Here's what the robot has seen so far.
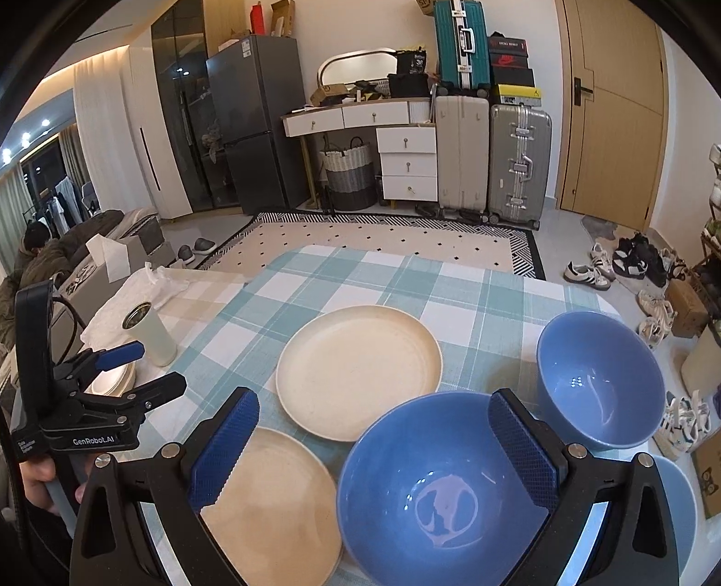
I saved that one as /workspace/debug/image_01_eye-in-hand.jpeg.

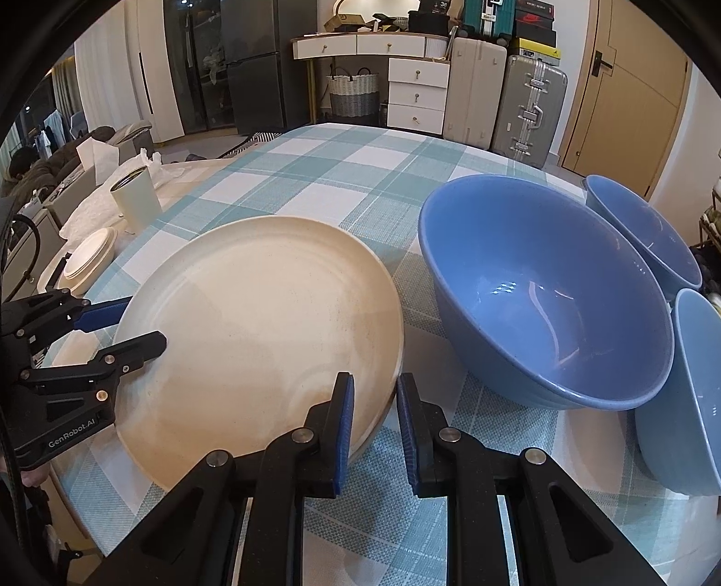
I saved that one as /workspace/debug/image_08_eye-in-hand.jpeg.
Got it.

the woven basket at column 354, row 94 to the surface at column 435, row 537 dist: 2.23 metres
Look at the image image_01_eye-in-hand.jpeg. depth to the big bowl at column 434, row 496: 0.22 metres
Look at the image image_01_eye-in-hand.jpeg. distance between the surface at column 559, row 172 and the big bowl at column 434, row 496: 2.52 metres
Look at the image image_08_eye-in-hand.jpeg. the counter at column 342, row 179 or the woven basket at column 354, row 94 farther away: the woven basket
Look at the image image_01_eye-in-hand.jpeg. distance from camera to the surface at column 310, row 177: 2.25 metres
